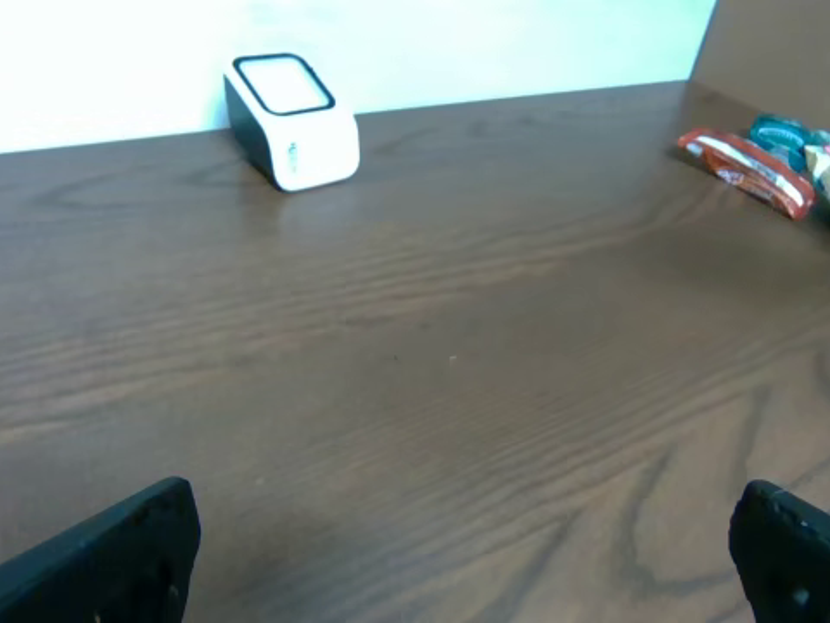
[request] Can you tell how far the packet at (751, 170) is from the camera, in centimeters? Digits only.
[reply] 61.5
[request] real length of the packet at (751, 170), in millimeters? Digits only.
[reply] 160
